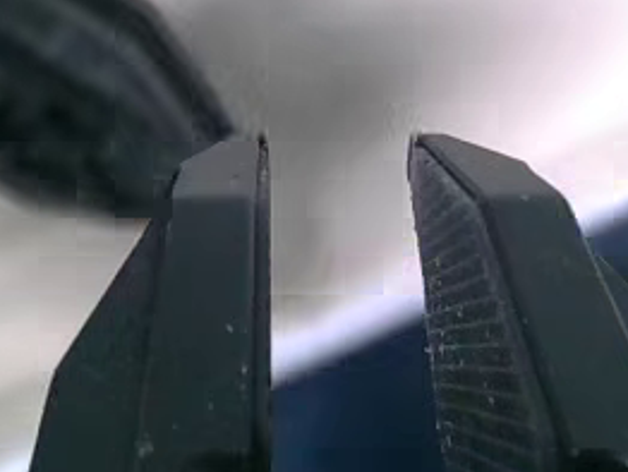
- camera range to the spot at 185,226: 3 inches
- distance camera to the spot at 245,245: 3 inches
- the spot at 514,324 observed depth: 3 inches
